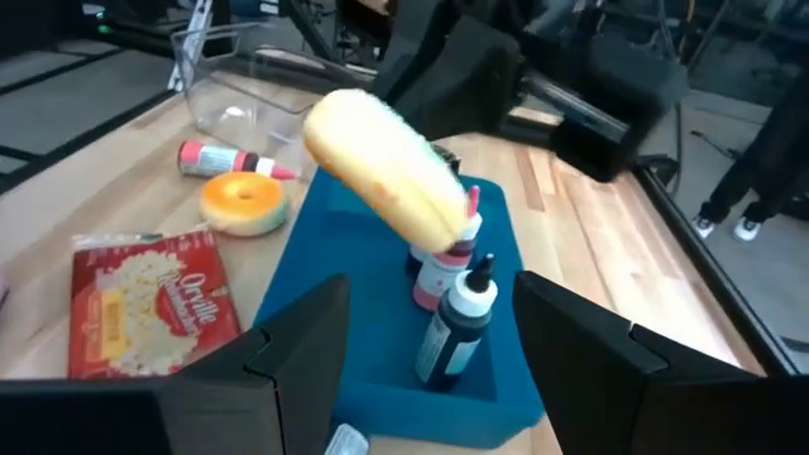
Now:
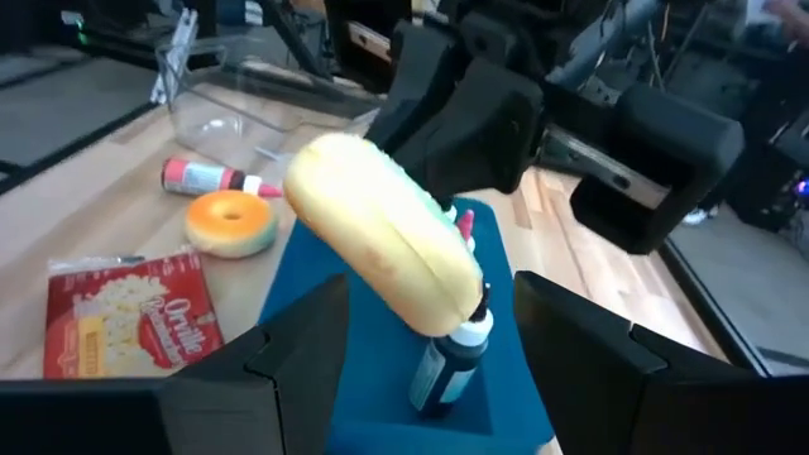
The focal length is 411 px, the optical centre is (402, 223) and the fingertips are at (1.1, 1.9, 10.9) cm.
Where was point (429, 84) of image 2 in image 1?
[422, 38]
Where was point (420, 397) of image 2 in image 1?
[426, 367]
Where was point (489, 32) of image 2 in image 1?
out of view
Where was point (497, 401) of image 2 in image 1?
[501, 372]
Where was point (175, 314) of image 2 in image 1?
[190, 287]
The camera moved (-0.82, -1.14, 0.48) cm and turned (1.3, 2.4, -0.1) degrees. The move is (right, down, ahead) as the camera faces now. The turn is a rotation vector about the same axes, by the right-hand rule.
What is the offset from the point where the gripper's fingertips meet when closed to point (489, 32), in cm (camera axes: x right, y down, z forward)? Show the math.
In image 1: out of view, so can't triangulate
Depth by eye ≈ 15.5 cm
Right of the camera = (x - centre x) · depth / focal length = (489 - 402) · 15.5 / 411 = 3.3 cm
Down from the camera = (y - centre y) · depth / focal length = (32 - 223) · 15.5 / 411 = -7.2 cm
Offset = (right, down, depth) - fingertips = (3.3, -7.2, 15.5) - (1.1, 1.9, 10.9) = (2.2, -9.1, 4.6) cm
Between the fingers? no
